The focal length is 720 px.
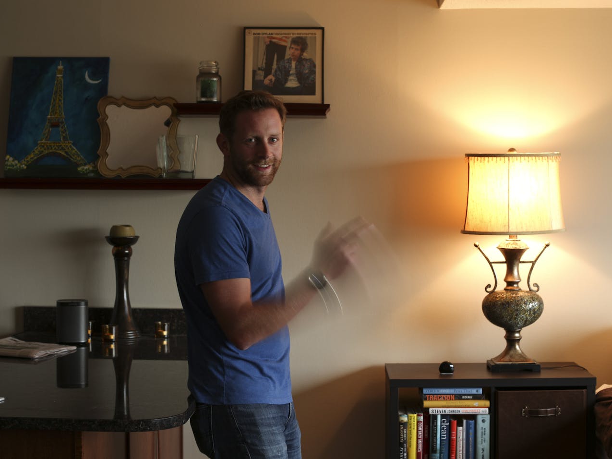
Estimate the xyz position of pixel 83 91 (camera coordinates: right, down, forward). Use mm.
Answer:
(-934, -580, 3006)

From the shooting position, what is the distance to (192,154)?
2895mm

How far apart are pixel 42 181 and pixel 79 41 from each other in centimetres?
62

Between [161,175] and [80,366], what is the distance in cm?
88

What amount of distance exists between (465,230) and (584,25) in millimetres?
1000

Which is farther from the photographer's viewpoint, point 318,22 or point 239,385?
point 318,22

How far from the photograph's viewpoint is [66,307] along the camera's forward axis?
2742 mm

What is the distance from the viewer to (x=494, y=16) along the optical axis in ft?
9.68

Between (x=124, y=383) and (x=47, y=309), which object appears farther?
(x=47, y=309)

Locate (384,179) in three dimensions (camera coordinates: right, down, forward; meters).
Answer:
(0.33, -0.21, 2.99)

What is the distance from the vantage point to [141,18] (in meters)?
3.00

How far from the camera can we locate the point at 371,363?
9.86ft

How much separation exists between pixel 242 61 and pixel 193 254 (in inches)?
59.3

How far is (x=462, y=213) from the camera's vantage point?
298cm

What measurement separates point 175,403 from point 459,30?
1.93m

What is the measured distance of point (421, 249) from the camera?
2992mm

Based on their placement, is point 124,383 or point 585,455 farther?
point 585,455

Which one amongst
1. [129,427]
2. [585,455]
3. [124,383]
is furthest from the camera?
[585,455]

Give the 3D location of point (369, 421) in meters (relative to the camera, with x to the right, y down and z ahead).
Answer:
(0.27, 0.81, 3.01)

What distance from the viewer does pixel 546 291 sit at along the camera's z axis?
9.77 ft

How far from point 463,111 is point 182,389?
1655mm

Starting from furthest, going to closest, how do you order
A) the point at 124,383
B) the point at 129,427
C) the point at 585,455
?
the point at 585,455
the point at 124,383
the point at 129,427

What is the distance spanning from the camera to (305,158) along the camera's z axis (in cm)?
299
